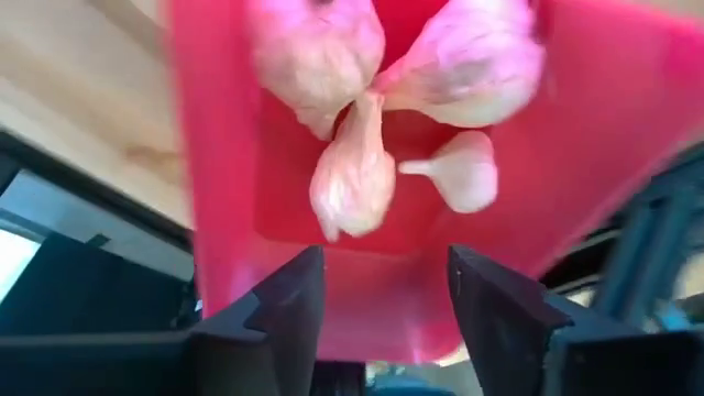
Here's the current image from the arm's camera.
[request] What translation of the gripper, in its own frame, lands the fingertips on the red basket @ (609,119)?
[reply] right: 6.1 centimetres, up: 4.1 centimetres and forward: 0.7 centimetres
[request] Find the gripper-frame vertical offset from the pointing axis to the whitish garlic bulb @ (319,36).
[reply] up: 6.3 centimetres
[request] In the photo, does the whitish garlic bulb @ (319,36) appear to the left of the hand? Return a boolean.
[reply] true
